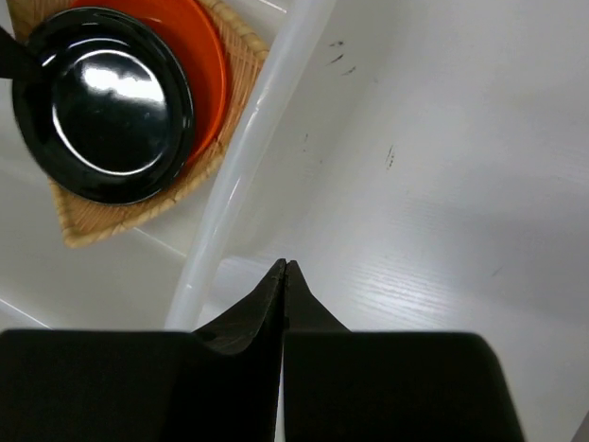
Checking: how far is the glossy black plate located at (105,103) from my camera right now (inches)?
Roughly 11.9 inches
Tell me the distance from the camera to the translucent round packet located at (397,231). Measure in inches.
Not in this picture
Give the pixel coordinates of an orange plate.
(194,52)
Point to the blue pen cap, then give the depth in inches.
Not in frame
How far is the spot at pixel (395,155) from me, looking through this camera (inches)?
Roughly 11.9 inches
